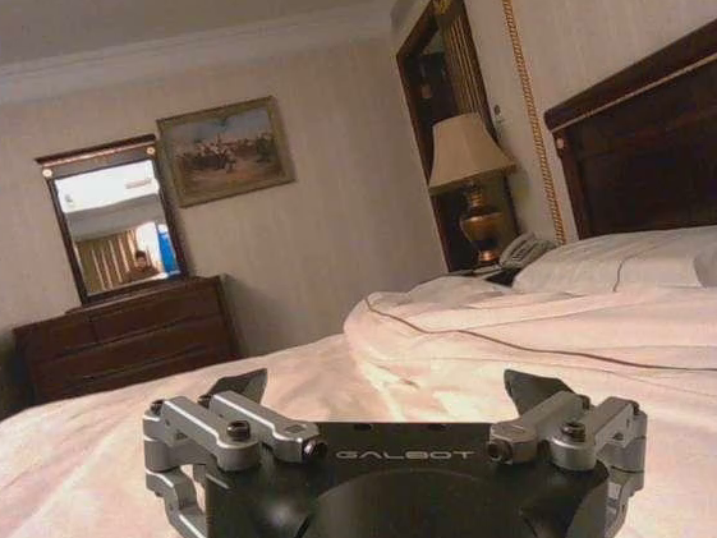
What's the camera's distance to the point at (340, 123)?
About 136.7 inches.
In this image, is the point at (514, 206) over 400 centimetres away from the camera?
No.
